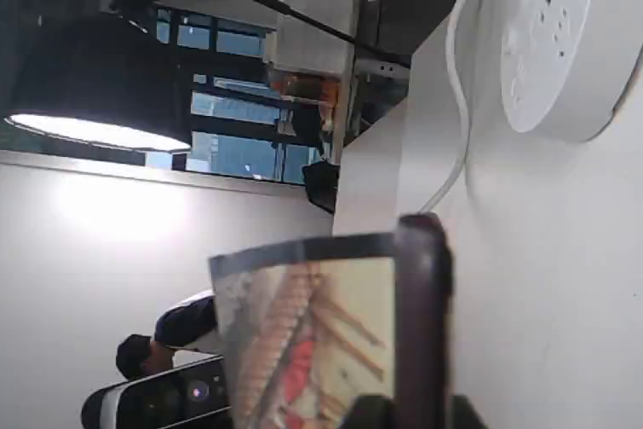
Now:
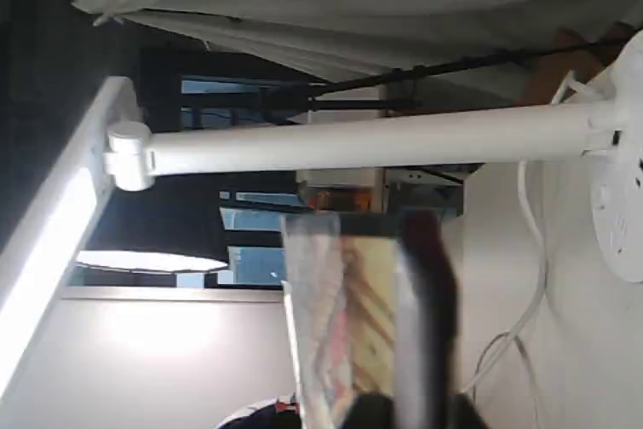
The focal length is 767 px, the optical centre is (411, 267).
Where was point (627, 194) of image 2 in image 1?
[531, 33]
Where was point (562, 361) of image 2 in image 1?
[471, 237]
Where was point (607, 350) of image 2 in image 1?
[508, 222]
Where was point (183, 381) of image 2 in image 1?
[140, 262]
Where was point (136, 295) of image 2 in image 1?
[96, 171]
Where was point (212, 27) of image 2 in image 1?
out of view
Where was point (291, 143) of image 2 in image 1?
out of view
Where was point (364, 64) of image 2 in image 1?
out of view
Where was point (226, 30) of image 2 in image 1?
out of view
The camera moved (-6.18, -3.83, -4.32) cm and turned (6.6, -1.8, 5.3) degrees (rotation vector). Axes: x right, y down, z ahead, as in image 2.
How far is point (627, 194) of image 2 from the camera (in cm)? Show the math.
In image 1: (531, 33)
Lens distortion: small
With the camera's turn undone = (531, 33) rotated by (-6.6, 1.8, -5.3) degrees = (534, 115)
Parallax in x = 534 - 627 = -93 px
Pixels from centre = 534 - 411 = 123 px
Depth = (focal length * move right - pixels from centre * move ahead) / parallax = (767 * (-6.18) - 123 * (-4.32)) / (-93) = (-4740.06 - (-531.36)) / (-93) = -4208.7 / (-93) = 45.3 cm
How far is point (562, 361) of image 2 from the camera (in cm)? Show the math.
In image 1: (471, 237)
Lens distortion: small
With the camera's turn undone = (471, 237) rotated by (-6.6, 1.8, -5.3) degrees = (496, 319)
Parallax in x = 496 - 562 = -66 px
Pixels from centre = 496 - 411 = 85 px
Depth = (focal length * move right - pixels from centre * move ahead) / parallax = (767 * (-6.18) - 85 * (-4.32)) / (-66) = (-4740.06 - (-367.2)) / (-66) = -4372.86 / (-66) = 66.3 cm
